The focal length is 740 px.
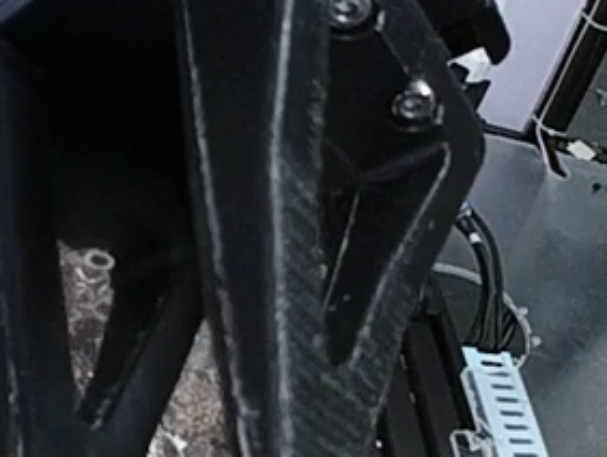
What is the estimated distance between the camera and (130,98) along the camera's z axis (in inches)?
5.12

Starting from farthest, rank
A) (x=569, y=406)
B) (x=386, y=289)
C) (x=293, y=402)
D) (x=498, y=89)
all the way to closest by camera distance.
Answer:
(x=498, y=89) → (x=569, y=406) → (x=386, y=289) → (x=293, y=402)

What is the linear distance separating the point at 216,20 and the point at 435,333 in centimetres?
43.8

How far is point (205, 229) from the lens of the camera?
0.266ft

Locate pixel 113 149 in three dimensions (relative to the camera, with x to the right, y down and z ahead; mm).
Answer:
(-35, -14, 132)

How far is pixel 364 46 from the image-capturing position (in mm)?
107

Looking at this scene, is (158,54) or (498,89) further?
(498,89)

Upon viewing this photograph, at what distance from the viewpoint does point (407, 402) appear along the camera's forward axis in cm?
43.7

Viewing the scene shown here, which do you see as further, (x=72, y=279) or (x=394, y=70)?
(x=72, y=279)

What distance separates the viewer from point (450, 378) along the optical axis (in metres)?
0.469

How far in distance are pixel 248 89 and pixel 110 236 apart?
6.1 centimetres

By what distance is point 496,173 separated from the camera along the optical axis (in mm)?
706

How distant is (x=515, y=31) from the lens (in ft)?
2.377

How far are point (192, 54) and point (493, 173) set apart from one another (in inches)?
25.50

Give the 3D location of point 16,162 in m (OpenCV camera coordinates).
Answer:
(-0.044, -0.010, 0.107)

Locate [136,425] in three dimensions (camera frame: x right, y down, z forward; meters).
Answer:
(-0.025, 0.031, 0.111)

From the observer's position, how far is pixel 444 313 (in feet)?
1.681

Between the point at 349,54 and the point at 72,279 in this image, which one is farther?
the point at 72,279

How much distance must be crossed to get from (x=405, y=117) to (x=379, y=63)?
10 millimetres

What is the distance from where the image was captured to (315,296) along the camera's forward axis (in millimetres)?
83

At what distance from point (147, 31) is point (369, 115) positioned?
40 mm

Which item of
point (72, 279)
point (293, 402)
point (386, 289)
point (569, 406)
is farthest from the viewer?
point (569, 406)

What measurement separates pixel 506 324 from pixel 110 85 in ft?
1.462
